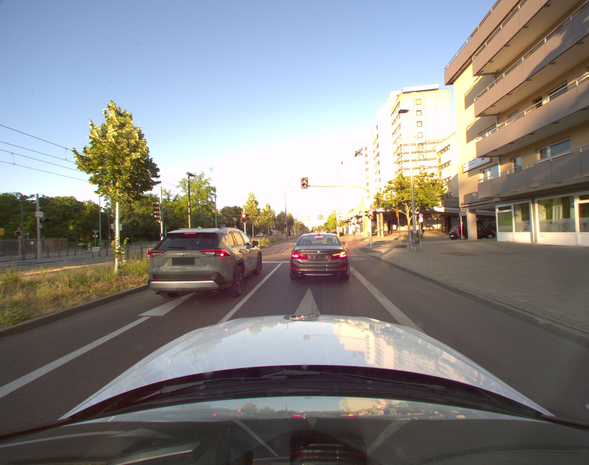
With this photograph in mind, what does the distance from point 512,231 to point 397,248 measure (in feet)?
23.6

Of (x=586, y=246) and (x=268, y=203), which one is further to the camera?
(x=268, y=203)

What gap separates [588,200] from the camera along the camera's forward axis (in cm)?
1034

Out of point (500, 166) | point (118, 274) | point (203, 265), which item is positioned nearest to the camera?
point (203, 265)

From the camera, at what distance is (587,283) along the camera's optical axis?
15.6ft

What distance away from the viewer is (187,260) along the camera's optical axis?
447 centimetres

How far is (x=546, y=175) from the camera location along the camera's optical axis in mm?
10475

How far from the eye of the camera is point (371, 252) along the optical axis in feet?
48.6

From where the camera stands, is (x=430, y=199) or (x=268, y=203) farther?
(x=268, y=203)

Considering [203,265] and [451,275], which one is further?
[451,275]

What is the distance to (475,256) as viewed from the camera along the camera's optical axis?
9391 mm

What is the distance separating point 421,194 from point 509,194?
17731 millimetres

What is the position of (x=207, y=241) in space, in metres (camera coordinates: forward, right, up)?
(4.68, -1.94, -0.22)

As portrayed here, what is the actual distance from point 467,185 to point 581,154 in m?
9.60

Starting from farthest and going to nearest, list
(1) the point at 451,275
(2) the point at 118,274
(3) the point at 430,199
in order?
(3) the point at 430,199 → (2) the point at 118,274 → (1) the point at 451,275

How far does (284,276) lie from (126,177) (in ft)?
20.9

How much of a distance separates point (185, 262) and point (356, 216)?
54794 mm

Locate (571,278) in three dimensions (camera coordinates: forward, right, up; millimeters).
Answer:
(5277, 6529, -1111)

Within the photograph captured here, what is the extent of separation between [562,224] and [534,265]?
27.3ft

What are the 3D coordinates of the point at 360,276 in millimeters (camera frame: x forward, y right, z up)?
(7115, 2006, -1453)

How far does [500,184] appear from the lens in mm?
13172

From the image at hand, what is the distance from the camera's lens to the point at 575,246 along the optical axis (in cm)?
1056

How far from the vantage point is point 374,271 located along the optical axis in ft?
27.1
